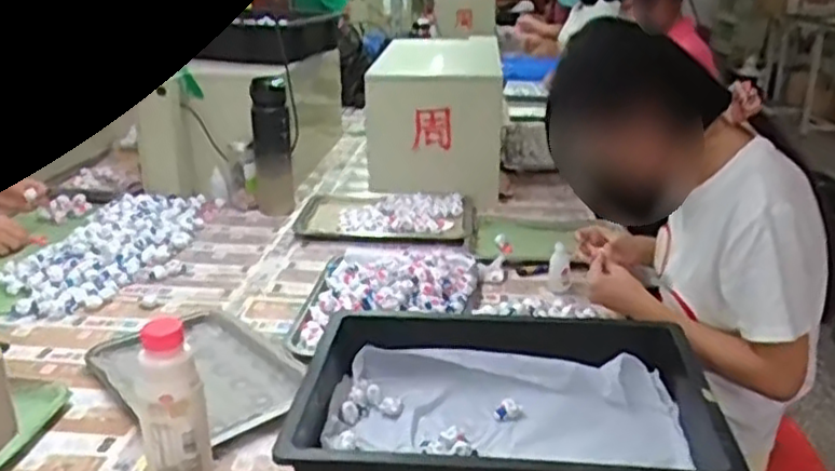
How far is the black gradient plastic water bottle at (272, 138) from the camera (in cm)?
155.1
